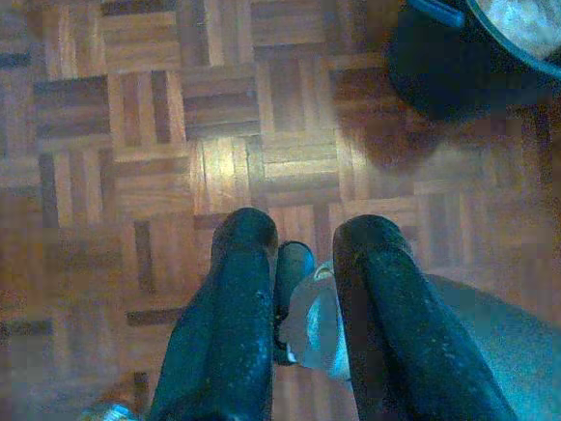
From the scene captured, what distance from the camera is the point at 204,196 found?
24.85 inches

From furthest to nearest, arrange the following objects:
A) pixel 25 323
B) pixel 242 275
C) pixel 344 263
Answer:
pixel 25 323 → pixel 344 263 → pixel 242 275

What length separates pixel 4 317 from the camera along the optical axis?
0.62 m

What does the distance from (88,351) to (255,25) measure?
1.971 feet

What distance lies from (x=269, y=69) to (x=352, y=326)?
2.040ft

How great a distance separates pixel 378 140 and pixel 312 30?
0.21 m

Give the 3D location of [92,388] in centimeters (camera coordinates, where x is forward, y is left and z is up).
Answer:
(62.0, 30.5, -28.9)

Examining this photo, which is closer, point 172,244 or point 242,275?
point 242,275

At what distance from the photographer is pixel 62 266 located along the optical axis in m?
0.62

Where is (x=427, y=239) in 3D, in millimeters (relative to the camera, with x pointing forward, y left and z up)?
(642, -242, -49)

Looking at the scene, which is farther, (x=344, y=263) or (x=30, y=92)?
(x=30, y=92)

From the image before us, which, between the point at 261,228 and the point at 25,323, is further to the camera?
the point at 25,323

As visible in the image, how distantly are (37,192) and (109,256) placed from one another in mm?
158

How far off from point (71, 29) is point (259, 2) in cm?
31.2

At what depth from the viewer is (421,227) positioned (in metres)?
0.64

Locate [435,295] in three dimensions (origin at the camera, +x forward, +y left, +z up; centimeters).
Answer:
(6.5, -2.6, -1.4)

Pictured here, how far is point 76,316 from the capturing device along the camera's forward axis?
24.44 inches

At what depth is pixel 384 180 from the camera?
0.64 metres

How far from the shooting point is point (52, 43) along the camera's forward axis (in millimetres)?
629

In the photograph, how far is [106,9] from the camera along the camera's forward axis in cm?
63.3

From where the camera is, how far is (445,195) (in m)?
0.65

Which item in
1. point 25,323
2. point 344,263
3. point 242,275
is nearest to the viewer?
point 242,275

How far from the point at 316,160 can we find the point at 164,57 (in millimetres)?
302
